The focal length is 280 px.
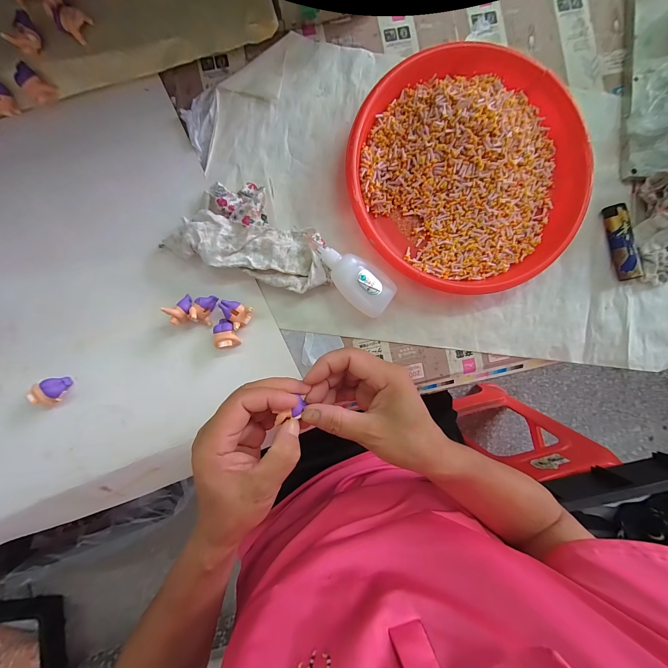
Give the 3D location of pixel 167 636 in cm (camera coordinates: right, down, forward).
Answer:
(-13.9, 25.3, 23.7)

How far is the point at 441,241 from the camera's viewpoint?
293 mm

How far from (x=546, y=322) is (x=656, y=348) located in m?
0.116

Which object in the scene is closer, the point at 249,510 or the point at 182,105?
the point at 249,510

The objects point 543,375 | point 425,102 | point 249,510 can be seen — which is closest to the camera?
point 249,510

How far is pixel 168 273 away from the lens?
0.287 meters

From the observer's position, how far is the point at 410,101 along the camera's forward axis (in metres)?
0.285

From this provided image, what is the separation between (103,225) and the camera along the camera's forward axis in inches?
11.39

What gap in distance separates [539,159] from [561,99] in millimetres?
52

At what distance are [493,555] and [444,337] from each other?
191mm

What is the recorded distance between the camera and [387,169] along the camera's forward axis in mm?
281

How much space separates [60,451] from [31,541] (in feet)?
3.282

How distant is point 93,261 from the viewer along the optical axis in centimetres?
28.9

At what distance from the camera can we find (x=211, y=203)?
11.11 inches

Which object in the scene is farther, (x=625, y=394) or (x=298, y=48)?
(x=625, y=394)

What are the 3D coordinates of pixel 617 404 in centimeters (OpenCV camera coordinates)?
(102.8, 25.6, 102.8)

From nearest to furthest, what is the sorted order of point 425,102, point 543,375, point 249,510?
point 249,510
point 425,102
point 543,375

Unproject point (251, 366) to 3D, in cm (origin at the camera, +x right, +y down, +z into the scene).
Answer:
(-8.5, 3.4, 29.5)

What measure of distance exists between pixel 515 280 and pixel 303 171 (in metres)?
0.241

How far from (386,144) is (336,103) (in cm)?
7.4

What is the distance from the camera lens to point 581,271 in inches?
12.13

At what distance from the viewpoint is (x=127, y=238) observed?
0.960 ft
